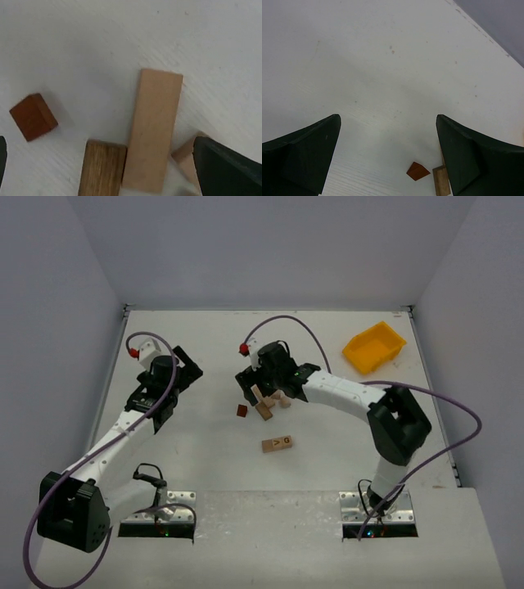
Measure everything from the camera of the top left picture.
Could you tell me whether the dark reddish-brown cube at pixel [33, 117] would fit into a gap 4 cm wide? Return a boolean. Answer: true
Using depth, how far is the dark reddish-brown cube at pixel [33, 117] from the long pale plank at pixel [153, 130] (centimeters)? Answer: 9 cm
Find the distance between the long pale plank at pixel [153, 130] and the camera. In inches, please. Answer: 9 in
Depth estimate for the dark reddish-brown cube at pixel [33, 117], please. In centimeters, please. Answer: 23 cm
